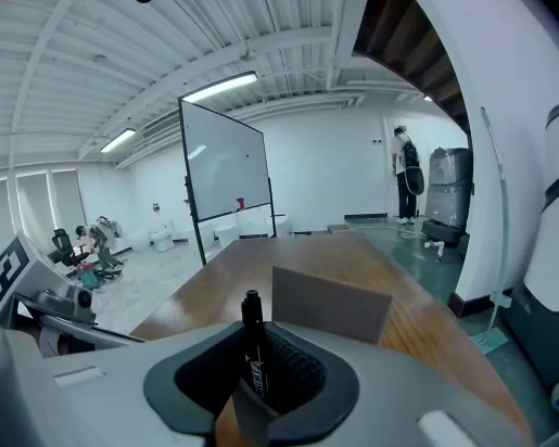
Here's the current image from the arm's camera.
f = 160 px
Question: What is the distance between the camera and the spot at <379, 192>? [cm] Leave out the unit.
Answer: 297.9

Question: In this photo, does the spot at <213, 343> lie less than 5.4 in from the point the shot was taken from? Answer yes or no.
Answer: yes

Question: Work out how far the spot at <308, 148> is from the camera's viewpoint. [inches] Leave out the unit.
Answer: 119.4

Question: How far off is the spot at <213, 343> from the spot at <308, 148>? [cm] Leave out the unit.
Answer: 337.5

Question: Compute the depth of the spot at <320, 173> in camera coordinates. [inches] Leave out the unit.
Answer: 122.2

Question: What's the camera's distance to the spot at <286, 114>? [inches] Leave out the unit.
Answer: 116.0

